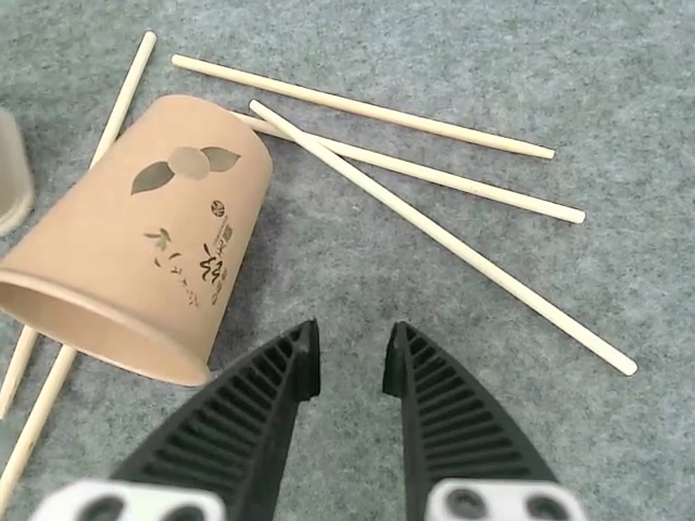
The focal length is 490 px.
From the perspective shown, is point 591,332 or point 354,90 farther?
point 354,90

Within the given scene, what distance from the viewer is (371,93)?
241 mm

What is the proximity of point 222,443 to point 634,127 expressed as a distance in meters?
0.225

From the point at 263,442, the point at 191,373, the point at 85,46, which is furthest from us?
the point at 85,46

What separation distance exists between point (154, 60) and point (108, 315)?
0.571ft

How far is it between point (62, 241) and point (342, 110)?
143mm

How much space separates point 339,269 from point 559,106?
0.428 ft

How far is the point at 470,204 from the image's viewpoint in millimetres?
214

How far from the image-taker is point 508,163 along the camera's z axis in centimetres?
22.1

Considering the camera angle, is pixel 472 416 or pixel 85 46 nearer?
pixel 472 416

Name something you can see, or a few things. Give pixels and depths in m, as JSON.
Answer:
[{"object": "fallen cup", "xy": [152, 262], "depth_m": 0.143}]

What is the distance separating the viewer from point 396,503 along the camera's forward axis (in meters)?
0.167

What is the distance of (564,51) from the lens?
0.246 meters

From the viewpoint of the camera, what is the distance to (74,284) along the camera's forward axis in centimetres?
13.0

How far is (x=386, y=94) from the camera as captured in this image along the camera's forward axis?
0.790 ft

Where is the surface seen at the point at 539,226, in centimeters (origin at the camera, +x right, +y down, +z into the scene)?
(8.2, -1.2, 20.7)

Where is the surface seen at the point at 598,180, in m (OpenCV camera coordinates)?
(0.111, -0.032, 0.215)

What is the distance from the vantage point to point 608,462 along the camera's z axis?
6.62 inches
